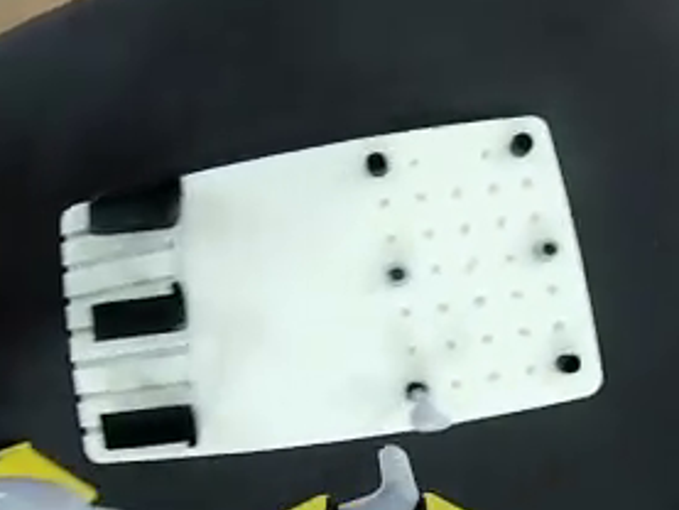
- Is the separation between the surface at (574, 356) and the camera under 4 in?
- no
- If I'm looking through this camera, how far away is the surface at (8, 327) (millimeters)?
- approx. 299 mm
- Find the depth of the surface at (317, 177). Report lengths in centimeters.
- approx. 28.0 cm
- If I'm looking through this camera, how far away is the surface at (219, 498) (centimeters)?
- approx. 26.1 cm
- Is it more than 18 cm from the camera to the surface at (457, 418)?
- yes
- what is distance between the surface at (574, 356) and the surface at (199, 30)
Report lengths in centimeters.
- approx. 30.4 cm
